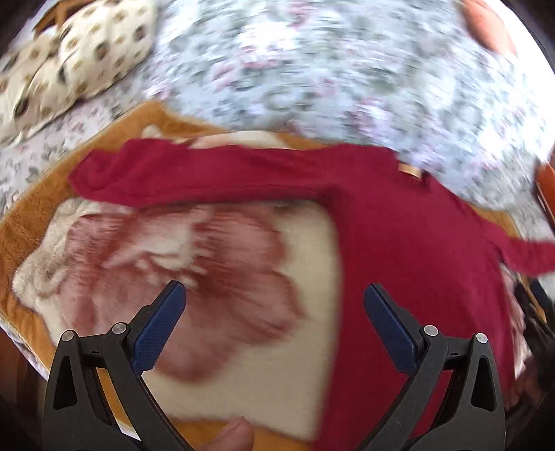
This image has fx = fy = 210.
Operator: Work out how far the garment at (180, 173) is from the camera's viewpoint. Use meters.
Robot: approximately 0.254 m
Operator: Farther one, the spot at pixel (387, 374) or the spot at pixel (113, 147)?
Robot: the spot at pixel (113, 147)
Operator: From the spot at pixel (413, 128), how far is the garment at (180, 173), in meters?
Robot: approximately 0.434 m
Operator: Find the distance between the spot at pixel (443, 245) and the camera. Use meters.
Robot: approximately 0.244 m
